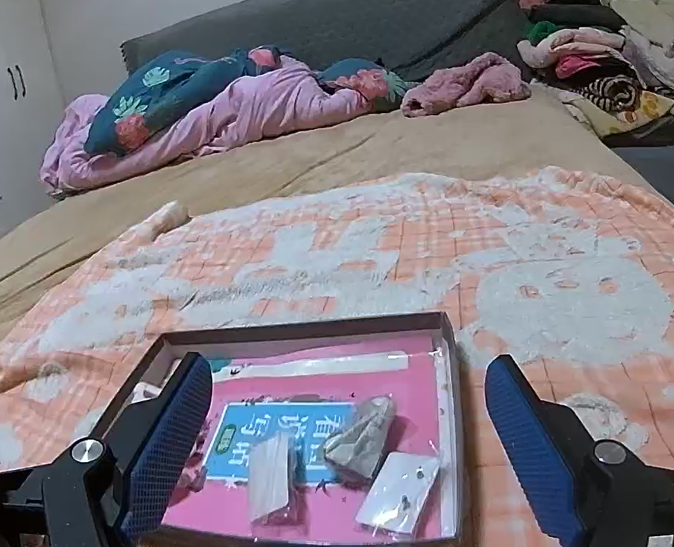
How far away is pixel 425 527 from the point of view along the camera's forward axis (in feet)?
0.82

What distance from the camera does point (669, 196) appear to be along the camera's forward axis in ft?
4.02

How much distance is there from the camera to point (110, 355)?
48.1cm

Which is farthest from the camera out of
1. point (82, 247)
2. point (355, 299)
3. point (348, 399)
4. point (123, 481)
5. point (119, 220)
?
point (119, 220)

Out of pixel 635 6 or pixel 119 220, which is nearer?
pixel 119 220

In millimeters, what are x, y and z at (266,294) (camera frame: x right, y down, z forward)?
(-90, 27, 562)

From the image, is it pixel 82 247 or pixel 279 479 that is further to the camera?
pixel 82 247

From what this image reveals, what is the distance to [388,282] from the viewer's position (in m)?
0.53

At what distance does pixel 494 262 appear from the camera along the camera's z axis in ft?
1.70

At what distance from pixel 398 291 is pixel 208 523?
1.068 feet

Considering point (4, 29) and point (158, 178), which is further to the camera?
point (4, 29)

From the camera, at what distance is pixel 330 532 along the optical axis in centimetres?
26.2

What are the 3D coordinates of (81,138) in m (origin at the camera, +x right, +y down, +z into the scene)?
(-1.024, -0.521, 1.511)

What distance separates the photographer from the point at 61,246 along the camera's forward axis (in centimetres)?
99.0

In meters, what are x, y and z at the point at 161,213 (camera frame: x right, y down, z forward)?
(-0.367, -0.121, 0.876)

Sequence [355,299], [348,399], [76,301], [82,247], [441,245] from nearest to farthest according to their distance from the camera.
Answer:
[348,399] → [355,299] → [441,245] → [76,301] → [82,247]

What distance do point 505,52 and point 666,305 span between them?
1.75 m

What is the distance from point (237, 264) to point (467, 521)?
0.51m

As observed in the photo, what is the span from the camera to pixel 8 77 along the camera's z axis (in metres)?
2.00

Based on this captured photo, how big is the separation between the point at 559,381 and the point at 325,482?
20.3 cm

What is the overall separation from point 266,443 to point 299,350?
125 mm

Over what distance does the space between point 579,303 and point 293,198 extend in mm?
599

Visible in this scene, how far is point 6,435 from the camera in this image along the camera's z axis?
0.39 m
